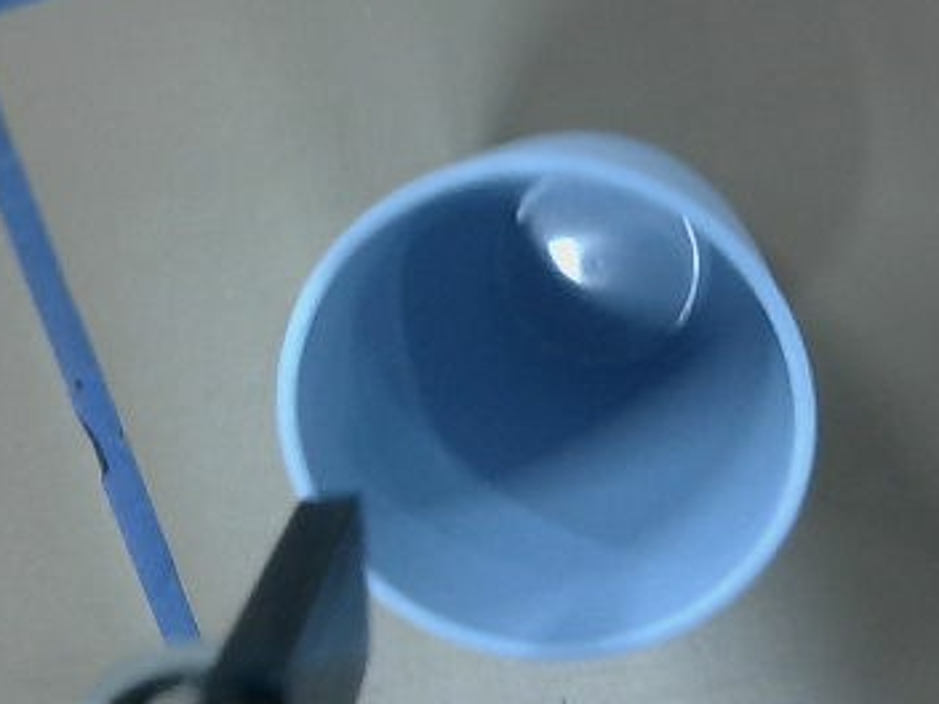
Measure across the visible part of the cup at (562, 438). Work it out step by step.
Real size ≈ 8.6 cm
Opposite edges: (430, 173), (662, 638)
Size in the image = √((662 - 430)² + (638 - 173)²) = 520 px
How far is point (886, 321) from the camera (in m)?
0.278
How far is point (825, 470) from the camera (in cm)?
28.7
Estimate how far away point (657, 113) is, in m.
0.271
